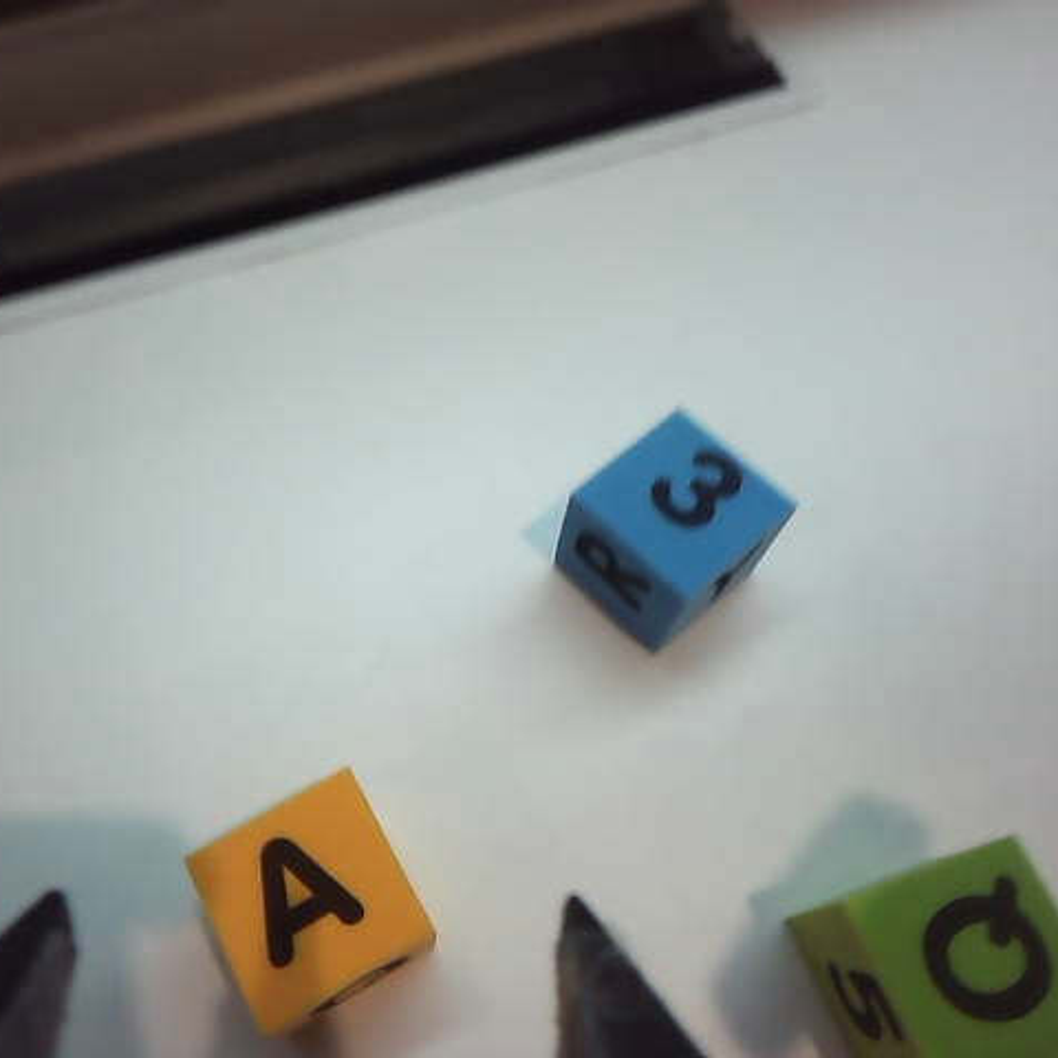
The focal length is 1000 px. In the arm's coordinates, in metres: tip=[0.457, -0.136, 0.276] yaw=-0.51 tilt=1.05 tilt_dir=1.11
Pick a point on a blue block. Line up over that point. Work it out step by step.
Blue block: pixel (677, 519)
Going straight down, the gripper lands: below the image
Error right in the image ≈ 0.080 m
Error up in the image ≈ 0.150 m
Image right, in the arm's axes = (cos(yaw), sin(yaw)) = (cos(-0.51), sin(-0.51)) = (0.873, -0.488)
Image up, in the arm's axes = (-sin(yaw), cos(yaw)) = (0.488, 0.873)
Move = error right × image right + error up × image up = 0.080 × (0.873, -0.488) + 0.150 × (0.488, 0.873) = (0.143, 0.092) m
Goal = tip + move = (0.457, -0.136) + (0.143, 0.092) = (0.600, -0.044) m
Distance to move = √(0.143² + 0.092²) = 0.170 m
Lined up to begin with (within 0.02 m)? 0.170 ≥ 0.02, so no
